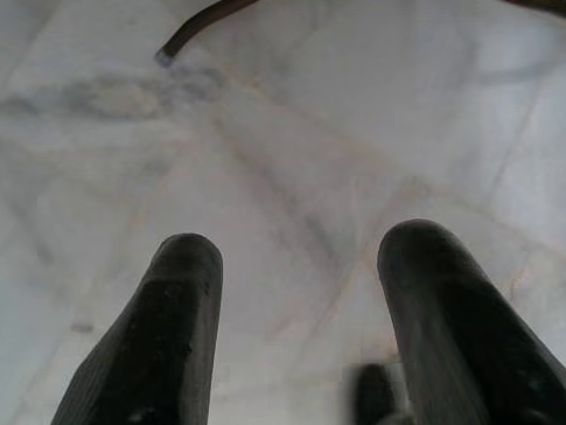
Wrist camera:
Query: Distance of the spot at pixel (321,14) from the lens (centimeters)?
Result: It's 71.3 centimeters away.
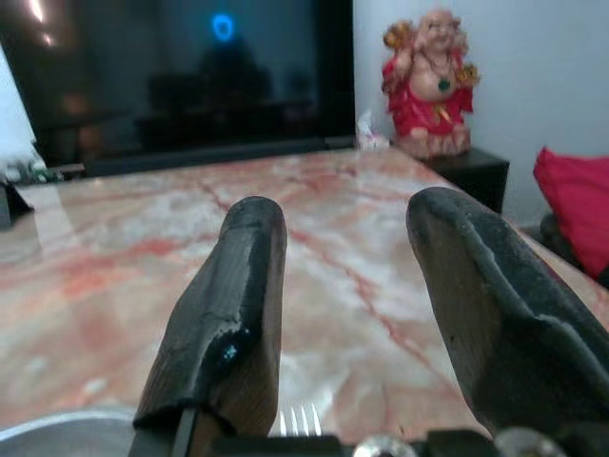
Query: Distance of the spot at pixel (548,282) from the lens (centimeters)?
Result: It's 6.2 centimeters away.
